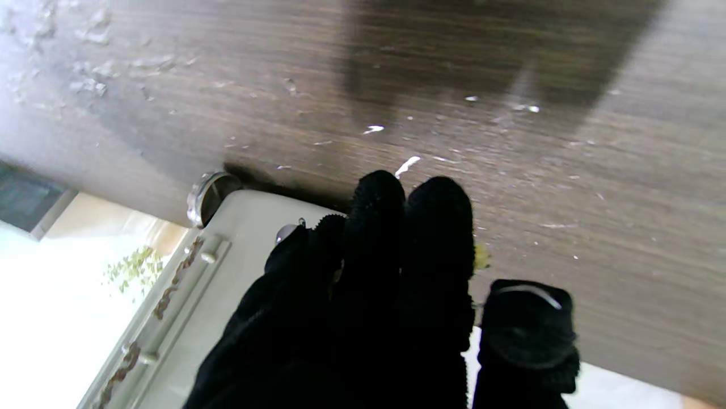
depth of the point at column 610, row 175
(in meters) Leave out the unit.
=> 0.135
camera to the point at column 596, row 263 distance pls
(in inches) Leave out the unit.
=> 7.6
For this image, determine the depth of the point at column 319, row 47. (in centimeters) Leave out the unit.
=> 13.5
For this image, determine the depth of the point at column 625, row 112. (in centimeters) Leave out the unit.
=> 10.9
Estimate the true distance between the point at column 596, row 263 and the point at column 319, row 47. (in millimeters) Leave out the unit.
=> 204
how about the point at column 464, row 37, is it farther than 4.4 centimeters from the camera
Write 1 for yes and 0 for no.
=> 1
